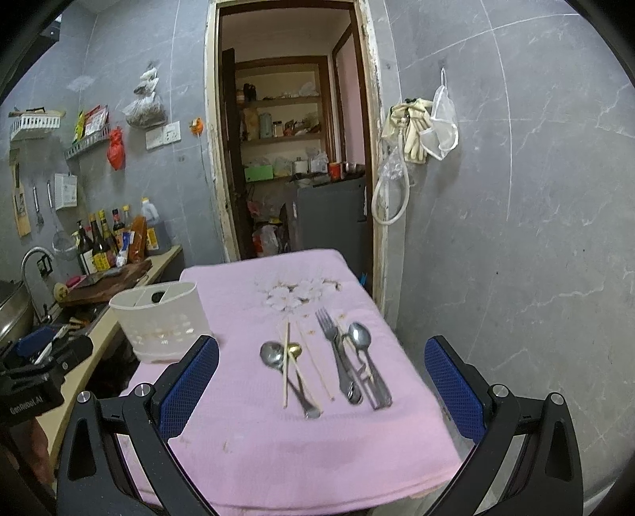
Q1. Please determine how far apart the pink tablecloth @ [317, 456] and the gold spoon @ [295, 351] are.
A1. Approximately 19 centimetres

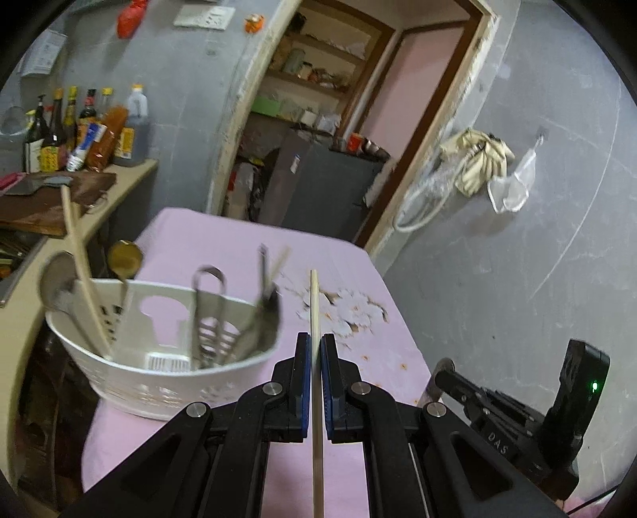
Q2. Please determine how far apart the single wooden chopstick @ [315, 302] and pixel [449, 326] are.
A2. Approximately 84 centimetres

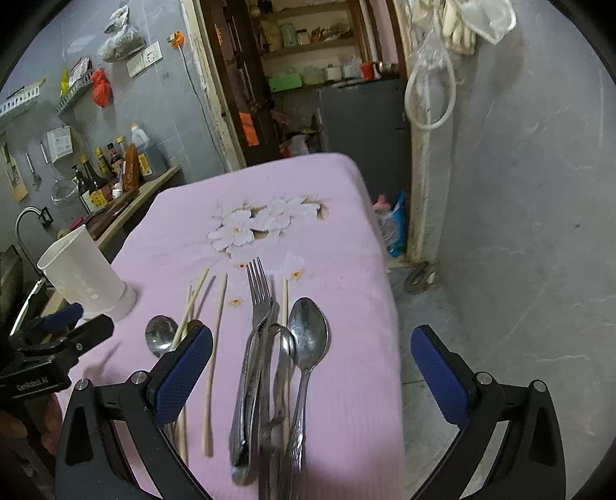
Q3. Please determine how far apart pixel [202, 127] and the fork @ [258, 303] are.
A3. Approximately 80 centimetres

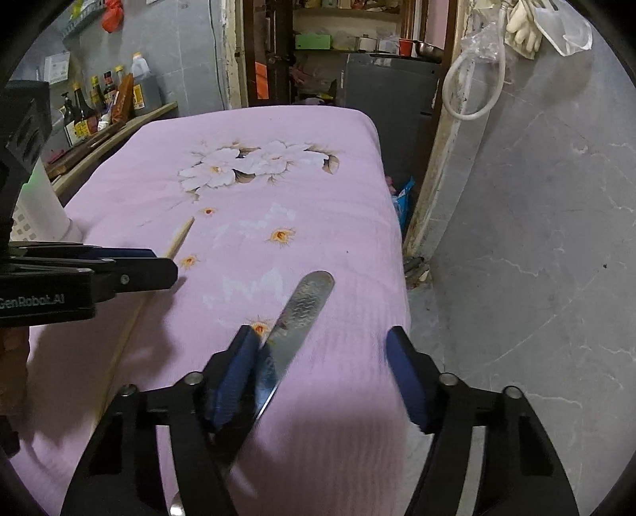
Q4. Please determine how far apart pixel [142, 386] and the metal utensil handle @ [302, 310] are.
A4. Approximately 10 centimetres

